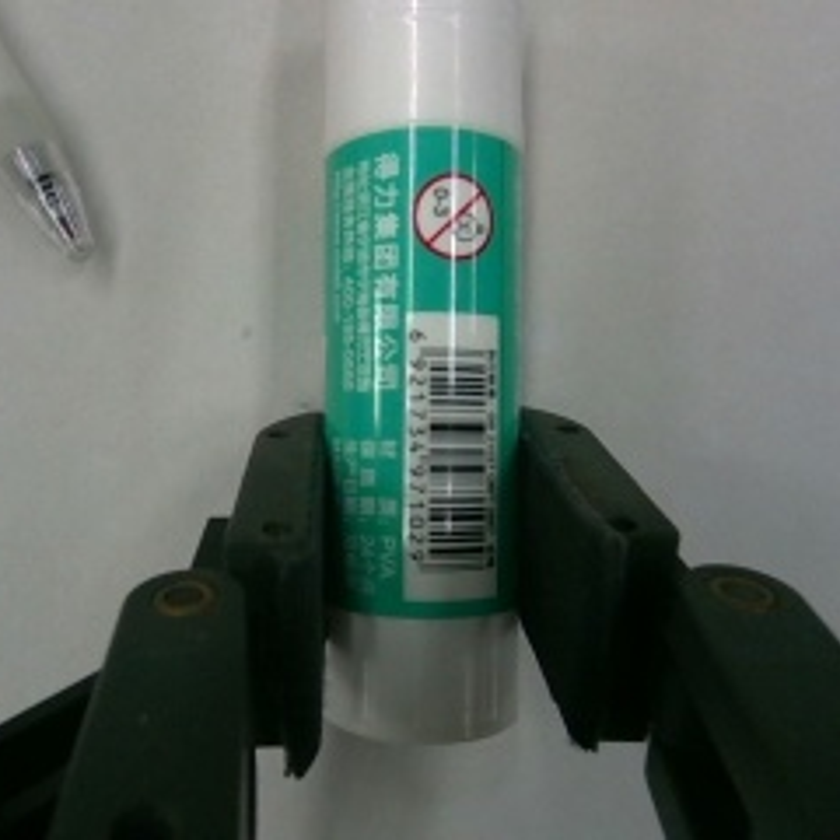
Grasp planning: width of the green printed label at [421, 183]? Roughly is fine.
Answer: 2 cm.
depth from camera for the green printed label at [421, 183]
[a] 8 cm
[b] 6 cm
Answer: [a] 8 cm
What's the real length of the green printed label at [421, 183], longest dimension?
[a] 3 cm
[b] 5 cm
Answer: [b] 5 cm
